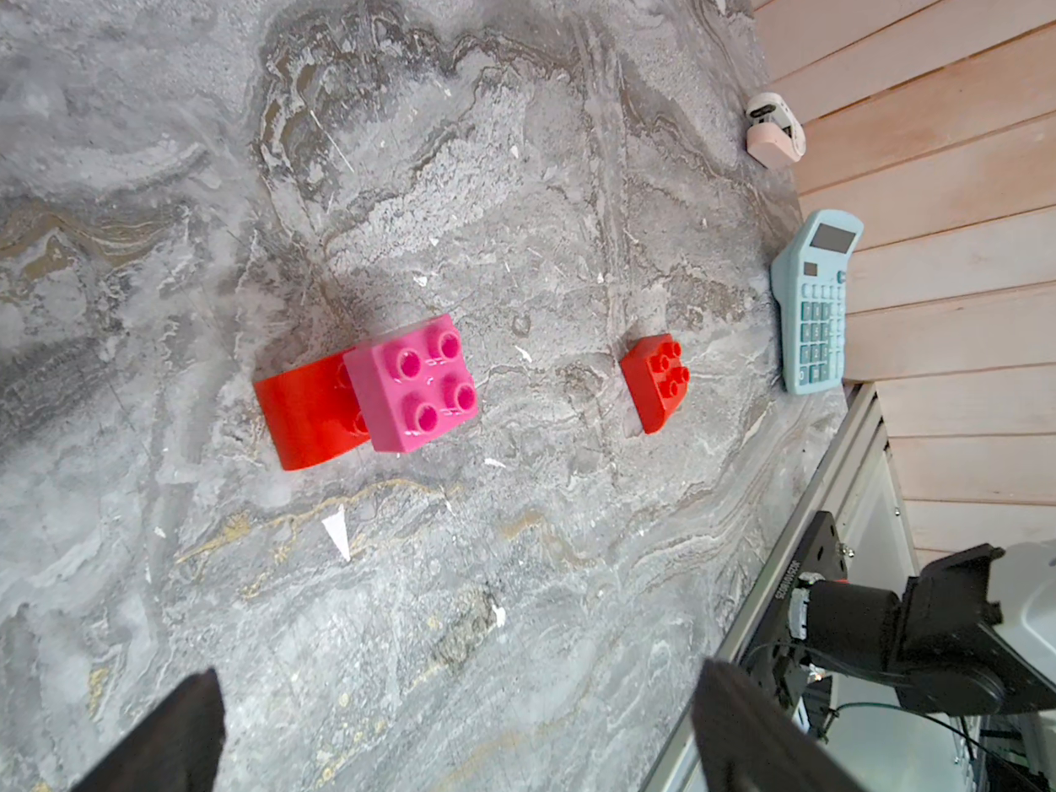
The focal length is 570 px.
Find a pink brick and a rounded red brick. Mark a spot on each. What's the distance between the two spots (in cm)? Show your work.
Pink brick: at (410, 384), depth ≈ 17.0 cm
Rounded red brick: at (304, 419), depth ≈ 19.0 cm
Offset across the image ≈ 3.9 cm
Depth offset = 19.0 - 17.0 = 2.0 cm
Total distance = sqrt(offset across the image^2 + depth offset^2) = sqrt(3.9^2 + 2.0^2) = 4.4 cm
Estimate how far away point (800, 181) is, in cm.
60.6
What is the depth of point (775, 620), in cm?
41.5
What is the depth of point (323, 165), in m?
0.221
